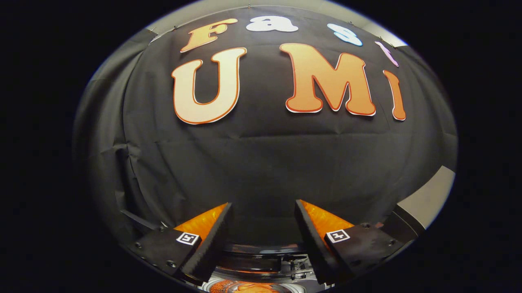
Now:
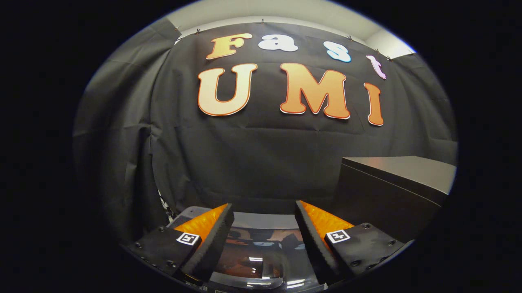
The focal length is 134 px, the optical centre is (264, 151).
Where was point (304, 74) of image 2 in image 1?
[315, 57]
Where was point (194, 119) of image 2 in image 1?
[173, 130]
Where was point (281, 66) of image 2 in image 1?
[281, 47]
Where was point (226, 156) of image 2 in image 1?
[220, 176]
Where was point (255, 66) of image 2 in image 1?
[243, 50]
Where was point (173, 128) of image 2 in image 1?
[153, 143]
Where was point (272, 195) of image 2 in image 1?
[283, 216]
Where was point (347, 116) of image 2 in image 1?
[373, 112]
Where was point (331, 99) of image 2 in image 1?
[353, 90]
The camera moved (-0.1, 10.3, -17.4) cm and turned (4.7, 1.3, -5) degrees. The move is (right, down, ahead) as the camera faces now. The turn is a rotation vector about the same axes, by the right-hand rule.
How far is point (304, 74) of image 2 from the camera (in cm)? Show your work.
Match in image 1: (315, 57)
Lens distortion: too large to triangulate
Estimated depth ≈ 54.5 cm
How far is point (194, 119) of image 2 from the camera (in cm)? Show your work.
Match in image 1: (173, 130)
Lens distortion: too large to triangulate
Estimated depth ≈ 62.3 cm
